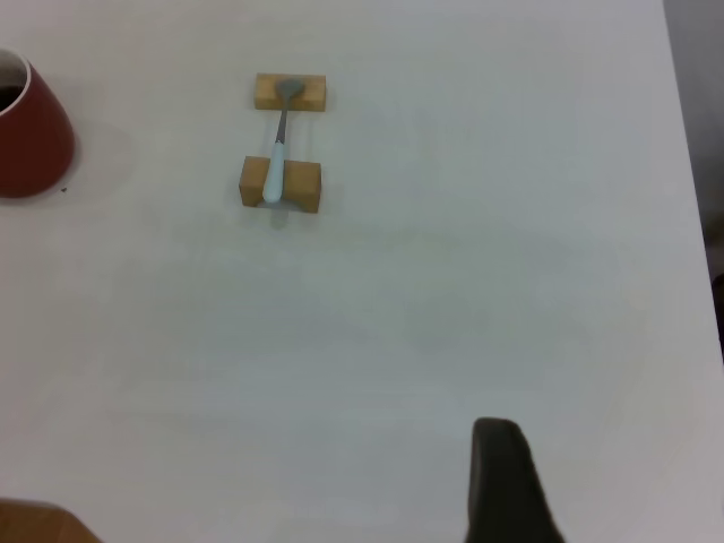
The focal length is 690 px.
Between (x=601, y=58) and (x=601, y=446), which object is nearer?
(x=601, y=446)

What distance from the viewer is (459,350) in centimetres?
48.6

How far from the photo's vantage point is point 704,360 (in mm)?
487

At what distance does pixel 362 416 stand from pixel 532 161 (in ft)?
0.833

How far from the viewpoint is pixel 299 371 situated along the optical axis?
0.476 metres

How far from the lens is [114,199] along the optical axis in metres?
0.536

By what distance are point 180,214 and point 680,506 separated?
1.322ft

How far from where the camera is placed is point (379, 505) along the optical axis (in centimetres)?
43.7

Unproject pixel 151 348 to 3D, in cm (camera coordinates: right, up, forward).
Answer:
(-14.3, -5.0, 48.1)

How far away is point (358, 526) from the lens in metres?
0.431

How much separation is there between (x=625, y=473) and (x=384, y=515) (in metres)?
0.159

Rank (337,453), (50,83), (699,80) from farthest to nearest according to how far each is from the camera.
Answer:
(699,80) → (50,83) → (337,453)

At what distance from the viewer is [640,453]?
456mm

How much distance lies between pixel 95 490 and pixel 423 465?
0.208 m

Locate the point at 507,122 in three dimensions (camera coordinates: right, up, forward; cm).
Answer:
(12.6, 13.0, 57.8)

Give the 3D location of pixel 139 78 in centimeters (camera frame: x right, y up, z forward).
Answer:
(-18.5, 17.0, 59.1)

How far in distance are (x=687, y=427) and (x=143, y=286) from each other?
0.390 meters

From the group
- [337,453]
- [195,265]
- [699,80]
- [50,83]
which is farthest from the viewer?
[699,80]

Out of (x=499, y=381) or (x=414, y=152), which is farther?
(x=414, y=152)

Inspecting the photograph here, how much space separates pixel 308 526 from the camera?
430 millimetres

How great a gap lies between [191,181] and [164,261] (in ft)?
0.240

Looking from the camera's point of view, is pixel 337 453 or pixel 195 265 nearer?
pixel 337 453

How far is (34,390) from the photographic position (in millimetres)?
465
